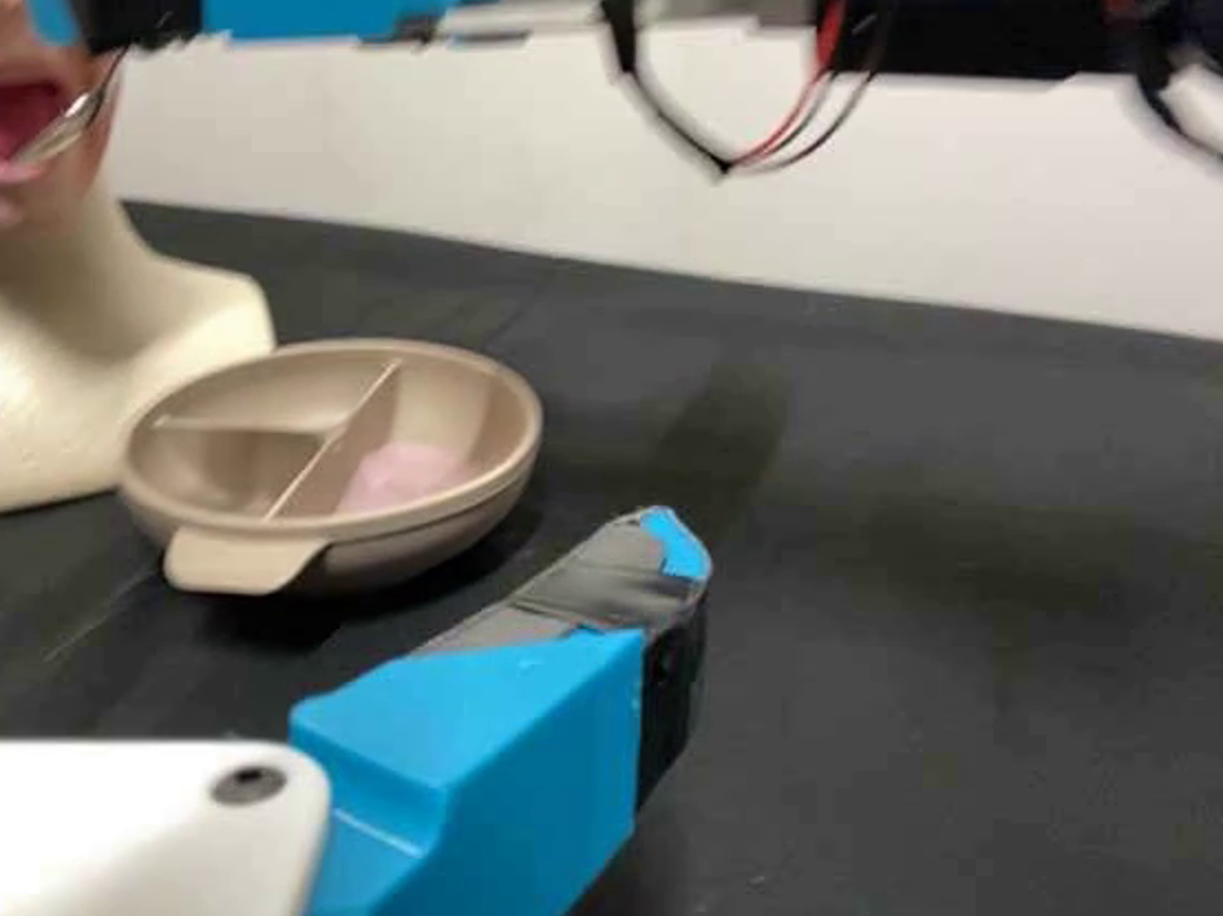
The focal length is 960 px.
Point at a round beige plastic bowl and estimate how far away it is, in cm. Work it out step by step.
Position in the image: (427, 535)
Edge pixels: (122, 467), (533, 467)
Size in pixels = 533 − 122 = 411 px
Physical size ≈ 16.2 cm
Distance = focal length × physical size ÷ size in pixels = 960 × 16.2 ÷ 411 = 37.8 cm
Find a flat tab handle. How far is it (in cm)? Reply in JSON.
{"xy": [237, 555], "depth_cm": 33.2}
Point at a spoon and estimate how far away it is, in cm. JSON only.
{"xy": [78, 109], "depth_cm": 36.8}
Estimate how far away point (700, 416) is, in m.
0.50
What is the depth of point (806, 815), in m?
0.29
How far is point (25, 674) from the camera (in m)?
0.35
